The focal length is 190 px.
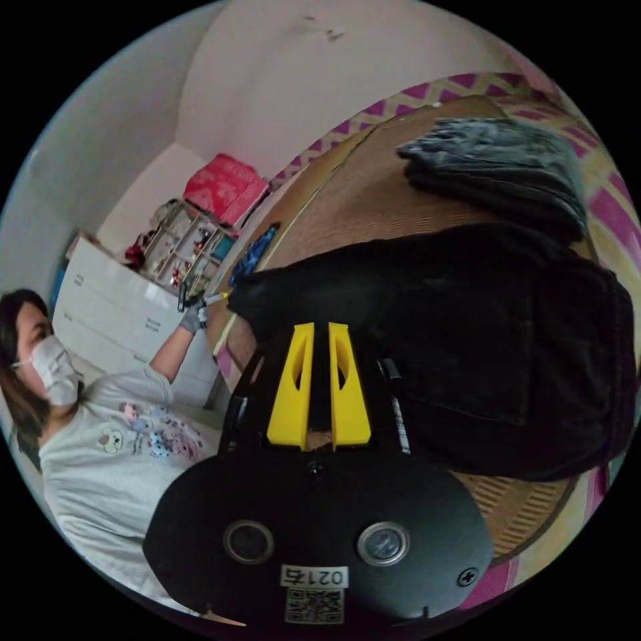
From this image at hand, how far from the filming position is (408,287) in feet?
0.910

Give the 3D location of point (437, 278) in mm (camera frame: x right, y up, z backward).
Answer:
(171, 73, -247)

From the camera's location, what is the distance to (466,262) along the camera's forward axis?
0.715 feet

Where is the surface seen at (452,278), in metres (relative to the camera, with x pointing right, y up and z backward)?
(0.186, 0.069, -0.229)

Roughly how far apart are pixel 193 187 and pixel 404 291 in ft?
11.443

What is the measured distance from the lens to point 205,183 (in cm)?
210.1

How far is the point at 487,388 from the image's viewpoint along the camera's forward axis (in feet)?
0.487

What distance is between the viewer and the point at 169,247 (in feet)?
7.653

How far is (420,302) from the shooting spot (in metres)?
0.253

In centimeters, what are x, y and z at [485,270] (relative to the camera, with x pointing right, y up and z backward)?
(22.3, 7.7, -19.3)

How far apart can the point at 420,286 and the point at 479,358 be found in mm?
137

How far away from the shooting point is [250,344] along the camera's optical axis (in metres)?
0.588

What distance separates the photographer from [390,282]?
30.4cm

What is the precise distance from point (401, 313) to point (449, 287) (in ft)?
0.267

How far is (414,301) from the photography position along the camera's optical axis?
0.261 metres
